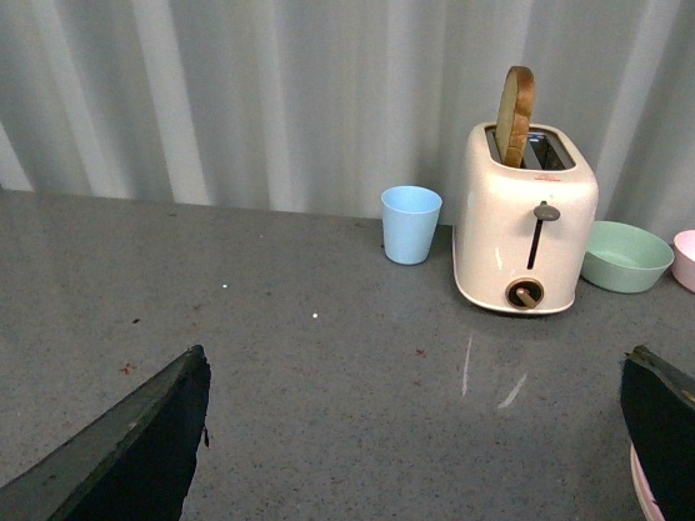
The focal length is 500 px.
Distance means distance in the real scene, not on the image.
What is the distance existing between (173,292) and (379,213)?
0.325 m

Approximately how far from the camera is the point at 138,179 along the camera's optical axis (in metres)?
0.818

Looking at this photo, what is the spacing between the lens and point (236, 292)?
60.5cm

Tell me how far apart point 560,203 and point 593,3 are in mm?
302

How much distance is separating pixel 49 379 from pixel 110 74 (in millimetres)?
458

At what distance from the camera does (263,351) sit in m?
0.517

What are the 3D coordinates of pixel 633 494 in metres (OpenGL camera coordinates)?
(0.225, -0.184, -0.380)

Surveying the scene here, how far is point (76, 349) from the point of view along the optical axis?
0.517 m

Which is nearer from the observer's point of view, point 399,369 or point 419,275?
point 399,369

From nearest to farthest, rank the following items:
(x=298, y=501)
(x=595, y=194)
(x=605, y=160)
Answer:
(x=298, y=501) < (x=595, y=194) < (x=605, y=160)

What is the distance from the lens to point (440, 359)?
510mm

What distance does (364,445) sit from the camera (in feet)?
1.379

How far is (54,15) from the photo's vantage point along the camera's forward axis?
2.158 feet

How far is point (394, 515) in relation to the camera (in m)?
0.367

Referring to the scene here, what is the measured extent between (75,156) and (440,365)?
26.20 inches

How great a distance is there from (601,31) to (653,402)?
2.181ft

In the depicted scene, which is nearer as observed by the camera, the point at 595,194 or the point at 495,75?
the point at 595,194

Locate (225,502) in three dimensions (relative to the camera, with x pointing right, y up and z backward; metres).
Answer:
(-0.091, -0.182, -0.376)

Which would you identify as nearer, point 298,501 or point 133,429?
point 133,429

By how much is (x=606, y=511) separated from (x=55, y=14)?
2.694 feet

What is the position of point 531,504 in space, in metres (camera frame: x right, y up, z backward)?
(0.141, -0.187, -0.374)

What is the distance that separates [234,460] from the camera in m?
0.407

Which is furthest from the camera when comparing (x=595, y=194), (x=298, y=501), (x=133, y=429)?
(x=595, y=194)
